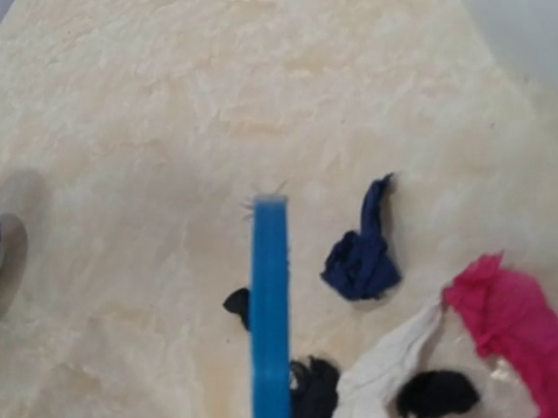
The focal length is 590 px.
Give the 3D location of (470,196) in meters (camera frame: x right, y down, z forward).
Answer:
(0.096, -0.007, 0.291)

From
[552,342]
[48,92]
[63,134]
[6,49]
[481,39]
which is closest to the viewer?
[552,342]

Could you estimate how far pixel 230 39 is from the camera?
0.446m

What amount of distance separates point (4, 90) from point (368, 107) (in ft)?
1.507

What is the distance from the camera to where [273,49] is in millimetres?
414

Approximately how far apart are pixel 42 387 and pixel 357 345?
0.233m

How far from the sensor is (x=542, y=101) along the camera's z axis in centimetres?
29.2

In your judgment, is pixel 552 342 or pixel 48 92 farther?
pixel 48 92

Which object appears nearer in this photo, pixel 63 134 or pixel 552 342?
pixel 552 342

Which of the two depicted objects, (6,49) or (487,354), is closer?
(487,354)

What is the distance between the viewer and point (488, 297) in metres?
0.259

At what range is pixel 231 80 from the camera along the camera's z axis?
0.423 metres

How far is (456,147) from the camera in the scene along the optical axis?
1.007 feet

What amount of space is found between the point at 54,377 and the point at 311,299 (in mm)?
199

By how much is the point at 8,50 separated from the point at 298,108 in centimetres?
46.3

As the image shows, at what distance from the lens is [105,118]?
19.11 inches

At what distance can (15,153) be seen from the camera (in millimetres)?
544

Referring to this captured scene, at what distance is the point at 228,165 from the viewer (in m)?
0.386

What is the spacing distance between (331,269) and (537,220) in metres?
0.104

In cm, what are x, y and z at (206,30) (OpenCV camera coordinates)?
(-5.8, -14.3, 46.6)

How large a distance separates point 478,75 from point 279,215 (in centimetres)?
22.2

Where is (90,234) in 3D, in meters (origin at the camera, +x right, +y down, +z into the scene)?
(-0.140, 0.019, 0.430)

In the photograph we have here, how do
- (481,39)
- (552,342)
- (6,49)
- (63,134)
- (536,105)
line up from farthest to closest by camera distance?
(6,49), (63,134), (481,39), (536,105), (552,342)
